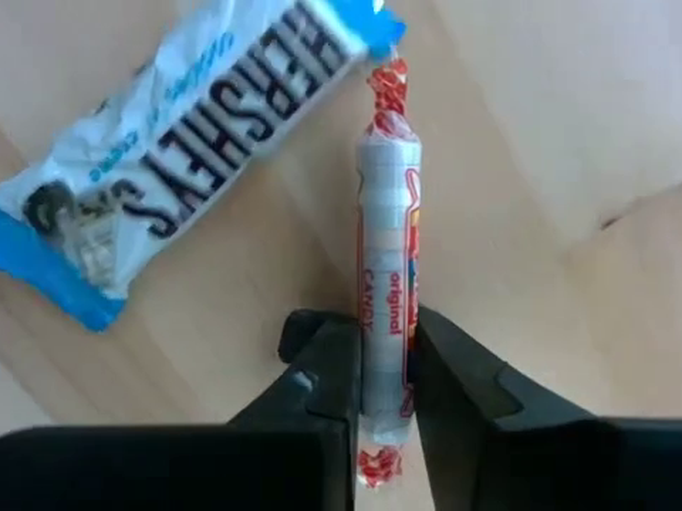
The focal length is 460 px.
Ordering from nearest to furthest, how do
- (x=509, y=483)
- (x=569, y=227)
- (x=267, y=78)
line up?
(x=509, y=483) < (x=267, y=78) < (x=569, y=227)

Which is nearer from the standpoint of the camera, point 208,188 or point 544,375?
point 208,188

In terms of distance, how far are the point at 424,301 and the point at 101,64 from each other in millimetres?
85

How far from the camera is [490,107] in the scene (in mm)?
98

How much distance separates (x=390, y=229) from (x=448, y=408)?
33 millimetres

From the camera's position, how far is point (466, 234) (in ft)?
0.34

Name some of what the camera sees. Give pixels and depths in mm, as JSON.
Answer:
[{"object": "blue-and-white bar", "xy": [166, 135], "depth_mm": 83}, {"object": "thin pinkish wrapped candy stick", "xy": [385, 243], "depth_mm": 86}, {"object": "wooden worktop", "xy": [607, 169], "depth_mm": 102}]

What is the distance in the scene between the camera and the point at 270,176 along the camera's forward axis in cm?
9.9

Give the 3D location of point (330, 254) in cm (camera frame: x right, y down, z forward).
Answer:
(-0.2, 0.0, 10.3)

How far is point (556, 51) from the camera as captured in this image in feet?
0.32

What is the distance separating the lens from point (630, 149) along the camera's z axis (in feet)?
0.33

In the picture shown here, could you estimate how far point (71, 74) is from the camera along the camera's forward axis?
3.69 inches

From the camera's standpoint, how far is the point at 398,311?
0.290 feet

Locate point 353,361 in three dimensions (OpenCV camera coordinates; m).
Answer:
(0.002, 0.017, 0.077)

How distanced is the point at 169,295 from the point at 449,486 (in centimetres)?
6.8

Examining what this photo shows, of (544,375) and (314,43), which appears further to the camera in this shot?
(544,375)

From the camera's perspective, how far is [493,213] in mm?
103

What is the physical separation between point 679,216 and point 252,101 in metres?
0.10
